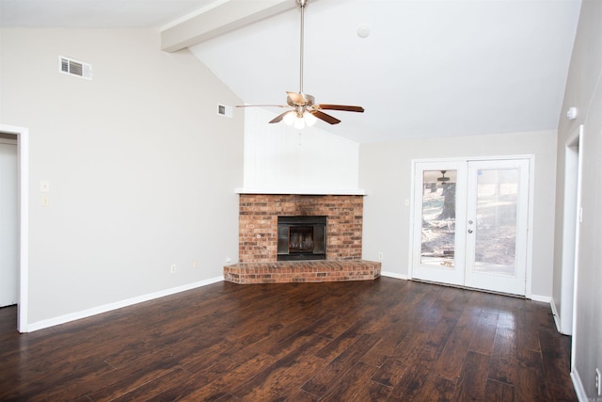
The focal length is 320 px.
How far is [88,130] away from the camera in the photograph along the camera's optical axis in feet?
11.6

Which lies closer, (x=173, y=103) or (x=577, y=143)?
(x=577, y=143)

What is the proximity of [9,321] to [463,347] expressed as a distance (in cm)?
455

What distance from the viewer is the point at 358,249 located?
5.93 meters

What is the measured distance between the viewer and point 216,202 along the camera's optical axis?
197 inches

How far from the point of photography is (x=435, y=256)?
5.29 m

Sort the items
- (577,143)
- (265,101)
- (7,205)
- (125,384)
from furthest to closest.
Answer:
(265,101)
(7,205)
(577,143)
(125,384)

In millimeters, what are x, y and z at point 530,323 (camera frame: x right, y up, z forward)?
(2586, -1375, 3645)

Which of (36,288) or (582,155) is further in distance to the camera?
(36,288)

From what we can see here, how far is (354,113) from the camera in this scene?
4934 mm

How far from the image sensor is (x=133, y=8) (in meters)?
3.22

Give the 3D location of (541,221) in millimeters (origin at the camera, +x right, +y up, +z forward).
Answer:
(3296, -284, 4445)

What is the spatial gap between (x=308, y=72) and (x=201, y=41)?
1.35 m

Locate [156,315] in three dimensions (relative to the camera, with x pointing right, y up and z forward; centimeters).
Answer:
(-163, -129, 365)

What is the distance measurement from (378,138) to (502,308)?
313 cm

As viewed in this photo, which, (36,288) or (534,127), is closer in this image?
(36,288)

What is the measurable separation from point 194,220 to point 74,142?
177cm

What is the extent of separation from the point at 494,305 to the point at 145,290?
14.8 feet

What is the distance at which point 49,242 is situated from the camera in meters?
3.27

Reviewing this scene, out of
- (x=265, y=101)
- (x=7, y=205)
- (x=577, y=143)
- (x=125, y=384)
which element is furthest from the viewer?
(x=265, y=101)

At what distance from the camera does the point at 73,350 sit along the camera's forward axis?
282 cm

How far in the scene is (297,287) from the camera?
192 inches

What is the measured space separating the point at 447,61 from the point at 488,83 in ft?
2.05
